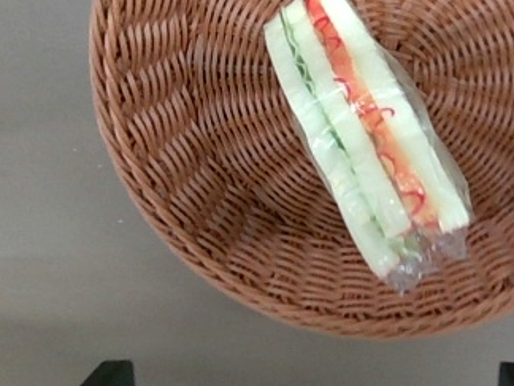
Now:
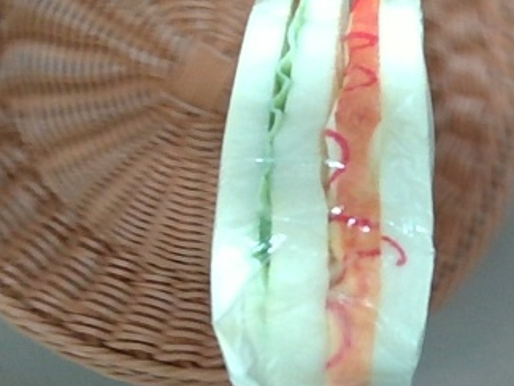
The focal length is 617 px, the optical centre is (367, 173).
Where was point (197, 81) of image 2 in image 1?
hidden
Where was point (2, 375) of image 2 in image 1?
[268, 375]
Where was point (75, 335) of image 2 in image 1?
[344, 319]
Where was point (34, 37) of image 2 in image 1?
[222, 93]
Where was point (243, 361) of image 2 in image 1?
moved
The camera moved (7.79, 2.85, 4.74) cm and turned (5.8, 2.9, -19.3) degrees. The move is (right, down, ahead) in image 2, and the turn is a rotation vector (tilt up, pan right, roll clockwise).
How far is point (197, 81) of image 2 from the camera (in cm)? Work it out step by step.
In image 1: hidden, so can't triangulate
Depth by eye ≈ 30.3 cm
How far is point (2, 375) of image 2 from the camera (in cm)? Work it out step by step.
In image 1: (268, 375)
Lens distortion: small
Without the rotation = (268, 375) rotated by (-5.8, -2.9, 19.3) degrees = (157, 396)
Parallax in x = 157 - 2 = 155 px
Pixels from centre = 157 - 367 = -210 px
Depth = (focal length * move right - pixels from centre * move ahead) / parallax = (617 * 7.79 - (-210) * 4.74) / 155 = (4806.43 - (-995.4)) / 155 = 5801.83 / 155 = 37.4 cm
